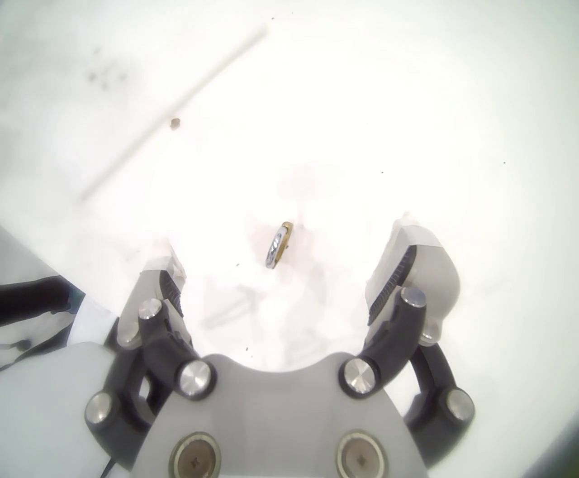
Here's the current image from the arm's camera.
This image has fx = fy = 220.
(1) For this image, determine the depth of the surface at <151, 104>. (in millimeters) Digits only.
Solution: 237
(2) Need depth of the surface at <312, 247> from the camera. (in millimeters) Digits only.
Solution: 230
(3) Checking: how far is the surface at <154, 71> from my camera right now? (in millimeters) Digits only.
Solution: 234
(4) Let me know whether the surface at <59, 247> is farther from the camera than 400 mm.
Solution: No.
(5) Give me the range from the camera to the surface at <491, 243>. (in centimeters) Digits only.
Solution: 20.7
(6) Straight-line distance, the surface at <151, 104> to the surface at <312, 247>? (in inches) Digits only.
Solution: 9.5
